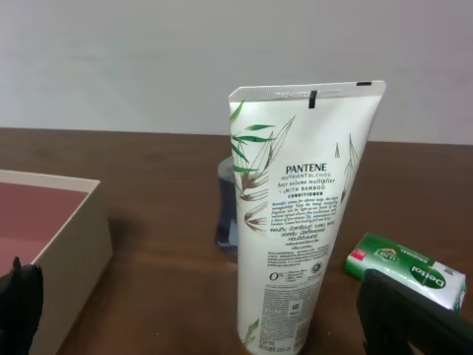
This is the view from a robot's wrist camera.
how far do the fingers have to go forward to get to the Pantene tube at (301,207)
7.2 cm.
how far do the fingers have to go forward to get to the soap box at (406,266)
15.6 cm.
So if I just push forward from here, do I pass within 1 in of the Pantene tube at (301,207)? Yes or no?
No.
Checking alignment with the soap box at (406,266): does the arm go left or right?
Right.
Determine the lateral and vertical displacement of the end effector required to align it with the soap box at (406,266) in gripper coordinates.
18.7 cm right, then 12.2 cm down.
